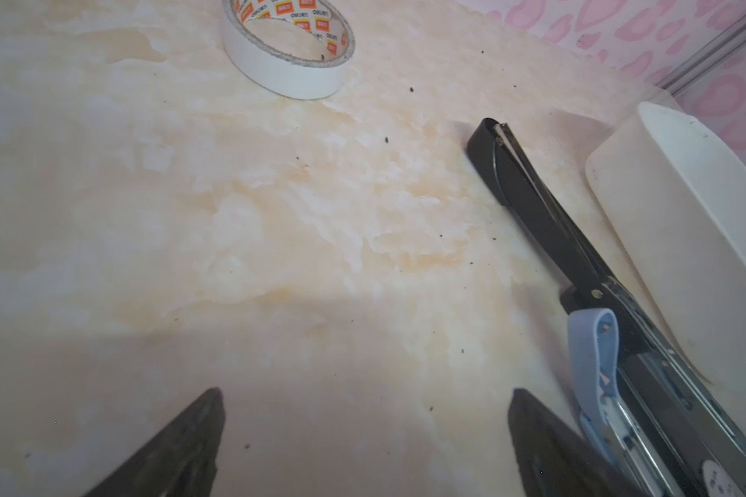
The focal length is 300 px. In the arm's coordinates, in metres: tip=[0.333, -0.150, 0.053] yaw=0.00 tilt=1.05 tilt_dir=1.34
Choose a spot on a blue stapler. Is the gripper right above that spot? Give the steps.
Blue stapler: pixel (590, 353)
Going straight down, the gripper lands at: (321, 414)
Gap right in the picture ~ 0.138 m
Gap up in the picture ~ 0.026 m
Picture right, in the arm's axes = (cos(yaw), sin(yaw)) = (cos(0.00), sin(0.00)) = (1.000, 0.000)
Picture up, in the arm's axes = (-sin(yaw), cos(yaw)) = (0.000, 1.000)
Move = gap right * picture right + gap up * picture up = 0.138 * (1.000, 0.000) + 0.026 * (0.000, 1.000) = (0.138, 0.026) m
Target = tip + move = (0.333, -0.150) + (0.138, 0.026) = (0.471, -0.124) m
Length of the move = sqrt(0.138**2 + 0.026**2) = 0.140 m
Lined up (within 0.02 m)? 0.140 >= 0.02, so no
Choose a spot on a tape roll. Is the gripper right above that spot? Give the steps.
Tape roll: pixel (287, 69)
Going straight down, the gripper lands at: (321, 414)
Gap right in the picture ~ -0.041 m
Gap up in the picture ~ 0.180 m
Picture right, in the arm's axes = (cos(yaw), sin(yaw)) = (cos(0.00), sin(0.00)) = (1.000, 0.000)
Picture up, in the arm's axes = (-sin(yaw), cos(yaw)) = (0.000, 1.000)
Move = gap right * picture right + gap up * picture up = -0.041 * (1.000, 0.000) + 0.180 * (0.000, 1.000) = (-0.041, 0.180) m
Target = tip + move = (0.333, -0.150) + (-0.041, 0.180) = (0.292, 0.030) m
Length of the move = sqrt((-0.041)**2 + 0.180**2) = 0.185 m
Lined up (within 0.02 m)? 0.185 >= 0.02, so no
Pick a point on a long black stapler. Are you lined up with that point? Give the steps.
Long black stapler: pixel (528, 201)
Going straight down, the gripper lands at: (321, 414)
Gap right in the picture ~ 0.144 m
Gap up in the picture ~ 0.129 m
Picture right, in the arm's axes = (cos(yaw), sin(yaw)) = (cos(0.00), sin(0.00)) = (1.000, 0.000)
Picture up, in the arm's axes = (-sin(yaw), cos(yaw)) = (0.000, 1.000)
Move = gap right * picture right + gap up * picture up = 0.144 * (1.000, 0.000) + 0.129 * (0.000, 1.000) = (0.144, 0.129) m
Target = tip + move = (0.333, -0.150) + (0.144, 0.129) = (0.477, -0.021) m
Length of the move = sqrt(0.144**2 + 0.129**2) = 0.193 m
Lined up (within 0.02 m)? 0.193 >= 0.02, so no
